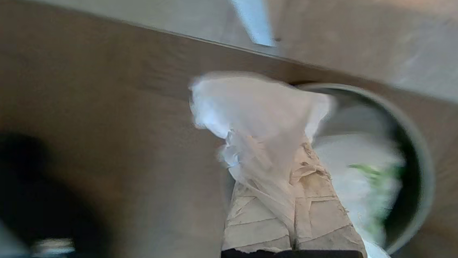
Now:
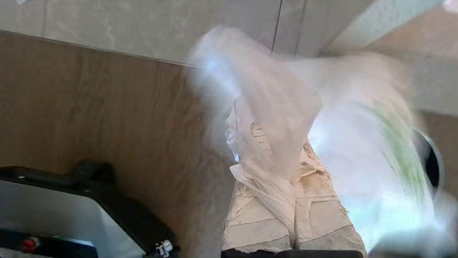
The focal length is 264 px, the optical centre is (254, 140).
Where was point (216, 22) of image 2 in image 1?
out of view
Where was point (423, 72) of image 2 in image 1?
[438, 43]
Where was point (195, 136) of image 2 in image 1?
[134, 108]
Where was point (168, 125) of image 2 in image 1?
[103, 92]
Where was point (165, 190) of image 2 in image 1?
[99, 171]
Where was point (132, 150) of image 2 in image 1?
[62, 119]
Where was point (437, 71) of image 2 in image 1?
out of view
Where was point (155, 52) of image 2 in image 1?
[91, 0]
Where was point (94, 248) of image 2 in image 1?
out of view
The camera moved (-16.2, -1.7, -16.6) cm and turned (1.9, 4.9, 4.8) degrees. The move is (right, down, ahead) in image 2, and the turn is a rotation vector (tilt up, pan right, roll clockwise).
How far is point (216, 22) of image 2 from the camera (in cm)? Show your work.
In image 1: out of view, so can't triangulate
Estimated depth ≈ 70.4 cm
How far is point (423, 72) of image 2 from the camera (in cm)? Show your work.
In image 1: (438, 43)
Lens distortion: small
Corrected for the turn = (438, 43) rotated by (-1.9, -4.9, -4.8) degrees = (397, 44)
Disparity in y = 44 - 72 = -28 px
Pixels from centre = 44 - 140 = -96 px
Depth = (focal length × move down - pixels from centre × move ahead) / disparity = (264 × (-1.7) - (-96) × (-16.6)) / (-28) = (-448.8 - 1593.6) / (-28) = -2042.4 / (-28) = 72.9 cm
